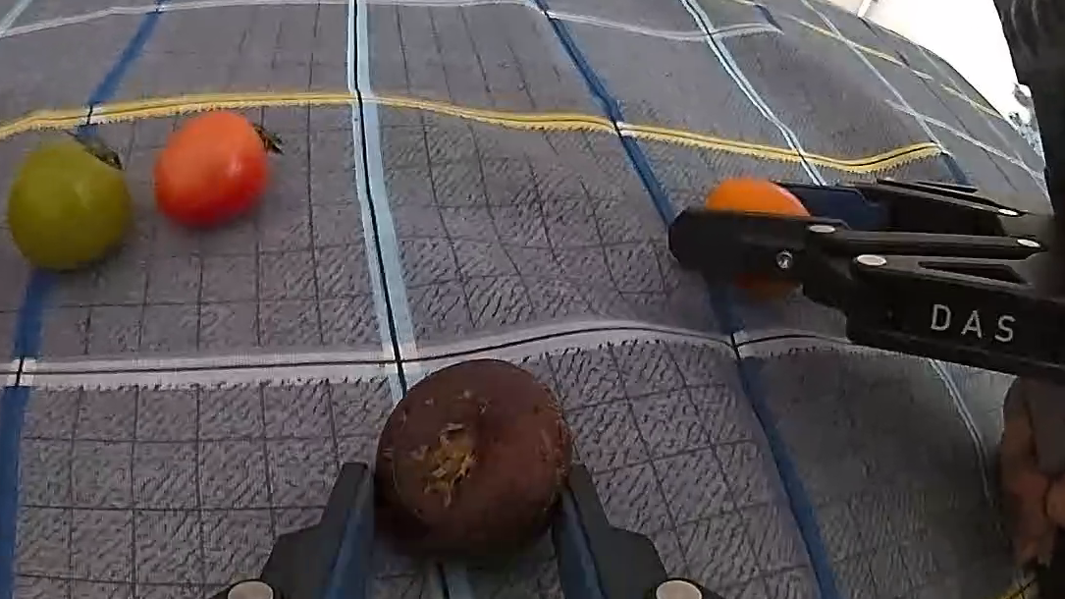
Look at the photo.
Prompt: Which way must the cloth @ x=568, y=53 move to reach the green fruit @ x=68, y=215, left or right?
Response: left

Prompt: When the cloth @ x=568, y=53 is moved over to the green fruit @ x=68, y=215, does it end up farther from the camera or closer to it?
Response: closer

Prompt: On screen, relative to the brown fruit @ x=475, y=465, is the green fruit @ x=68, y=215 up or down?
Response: up

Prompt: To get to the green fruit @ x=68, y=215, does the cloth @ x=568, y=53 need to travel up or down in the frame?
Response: down

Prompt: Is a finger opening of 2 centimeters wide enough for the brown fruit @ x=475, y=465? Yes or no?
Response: No

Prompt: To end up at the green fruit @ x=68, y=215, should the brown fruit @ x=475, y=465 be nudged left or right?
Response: left

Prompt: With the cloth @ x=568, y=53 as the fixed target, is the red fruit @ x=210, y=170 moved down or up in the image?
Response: up

